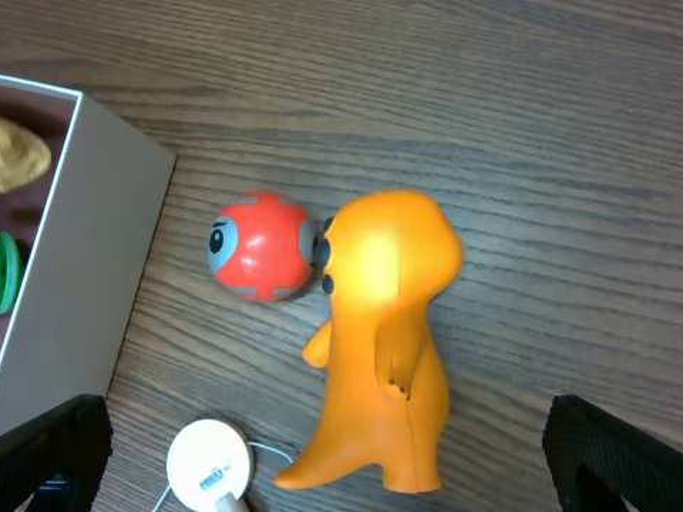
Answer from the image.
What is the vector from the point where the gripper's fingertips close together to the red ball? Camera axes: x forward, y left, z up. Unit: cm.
(13.1, 2.8, 4.5)
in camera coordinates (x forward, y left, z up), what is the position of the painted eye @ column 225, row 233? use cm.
(22.7, 4.7, 1.0)
